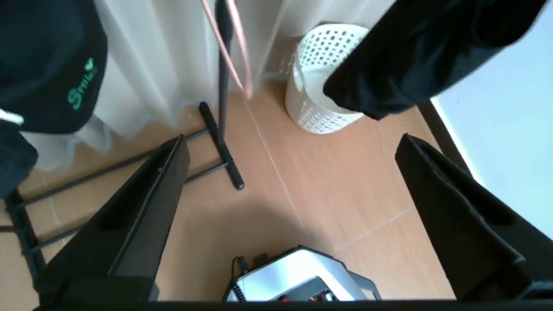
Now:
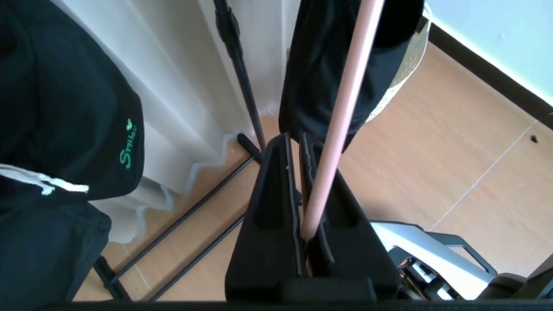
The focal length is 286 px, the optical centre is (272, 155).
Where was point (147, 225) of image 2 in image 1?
[75, 159]
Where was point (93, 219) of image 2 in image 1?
[18, 150]
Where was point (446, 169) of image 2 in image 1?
[374, 199]
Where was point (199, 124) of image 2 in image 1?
[164, 81]
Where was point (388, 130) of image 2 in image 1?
[340, 147]
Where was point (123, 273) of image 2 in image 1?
[32, 202]
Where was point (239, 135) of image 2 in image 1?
[202, 103]
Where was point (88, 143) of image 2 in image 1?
[36, 73]
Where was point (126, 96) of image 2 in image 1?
[95, 34]
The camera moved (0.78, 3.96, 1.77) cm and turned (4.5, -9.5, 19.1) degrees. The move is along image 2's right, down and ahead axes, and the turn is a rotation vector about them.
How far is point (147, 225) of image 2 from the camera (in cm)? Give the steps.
Match in image 1: (75, 159)
Lens distortion: small
Without the rotation = (75, 159) rotated by (-4.5, 9.5, -19.1) degrees = (150, 232)
Shift in y = 232 - 225 = 7 px, too small to triangulate
Estimated depth ≈ 119.5 cm
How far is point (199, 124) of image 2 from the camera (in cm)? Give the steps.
Match in image 1: (164, 81)
Lens distortion: small
Without the rotation = (164, 81) rotated by (-4.5, 9.5, -19.1) degrees = (202, 136)
Shift in y = 136 - 124 = 12 px
Pixels from centre = 136 - 155 = -19 px
Depth = (focal length · move down - pixels from centre · move ahead) / shift = (286 · 3.96 - (-19) · 1.77) / 12 = (1132.56 - (-33.63)) / 12 = 1166.19 / 12 = 97.2 cm
